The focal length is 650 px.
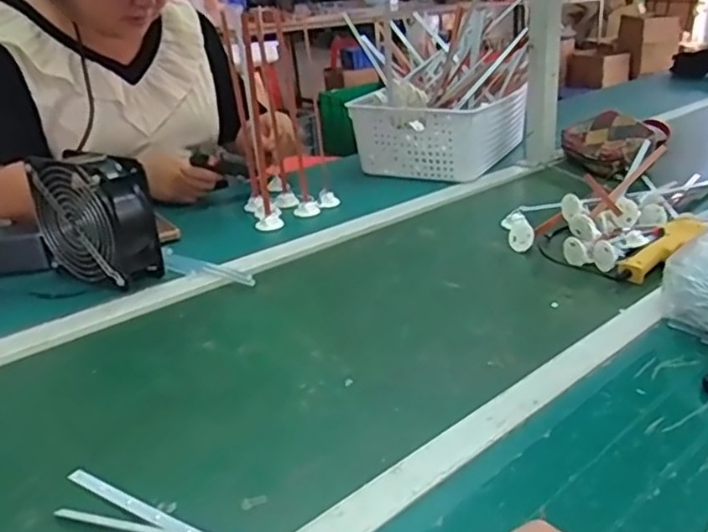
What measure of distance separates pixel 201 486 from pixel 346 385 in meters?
0.157

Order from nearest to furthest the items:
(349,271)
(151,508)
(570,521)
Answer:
1. (570,521)
2. (151,508)
3. (349,271)

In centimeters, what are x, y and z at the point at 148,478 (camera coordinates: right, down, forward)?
(-15.5, 16.5, 53.5)

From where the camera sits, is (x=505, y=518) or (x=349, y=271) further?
(x=349, y=271)

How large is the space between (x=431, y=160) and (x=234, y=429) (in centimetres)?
68.7

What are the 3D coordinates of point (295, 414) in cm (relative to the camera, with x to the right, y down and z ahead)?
(-4.8, 13.2, 58.7)

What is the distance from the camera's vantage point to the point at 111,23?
1.241 m

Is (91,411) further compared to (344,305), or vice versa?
(344,305)

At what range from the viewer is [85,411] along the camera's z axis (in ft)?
2.071

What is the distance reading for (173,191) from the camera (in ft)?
3.592

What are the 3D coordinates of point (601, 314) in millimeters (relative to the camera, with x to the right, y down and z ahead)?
(282, 55, 701)

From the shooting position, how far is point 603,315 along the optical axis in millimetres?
696

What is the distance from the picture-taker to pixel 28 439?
60.0cm

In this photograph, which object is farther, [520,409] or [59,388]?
[59,388]

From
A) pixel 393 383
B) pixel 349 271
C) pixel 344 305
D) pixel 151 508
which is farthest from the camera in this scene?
pixel 349 271

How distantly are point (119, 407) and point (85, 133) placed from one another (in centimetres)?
69.4

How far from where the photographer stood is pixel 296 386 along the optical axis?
62.8cm

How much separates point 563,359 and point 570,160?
703mm

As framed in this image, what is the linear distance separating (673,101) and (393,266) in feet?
5.580

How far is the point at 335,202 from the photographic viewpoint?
3.492 ft

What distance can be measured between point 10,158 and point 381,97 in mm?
631

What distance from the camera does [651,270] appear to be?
0.749m

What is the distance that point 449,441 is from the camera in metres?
0.523
